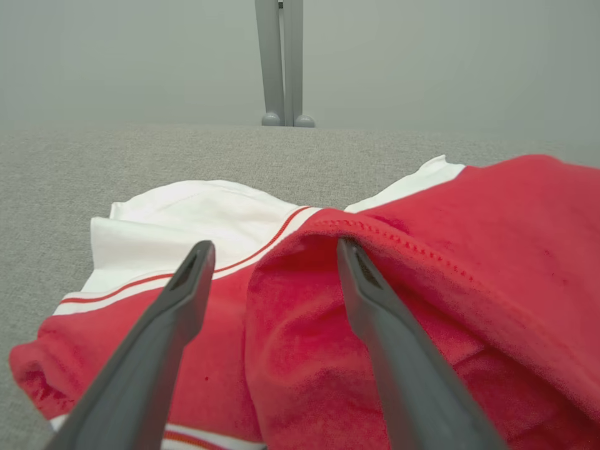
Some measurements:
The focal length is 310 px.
which nearer the point at <347, 257> vs the point at <547, 134> - the point at <347, 257>
the point at <56, 144> or the point at <156, 34> in front - the point at <56, 144>
depth of the point at <451, 307> - 3.5 inches
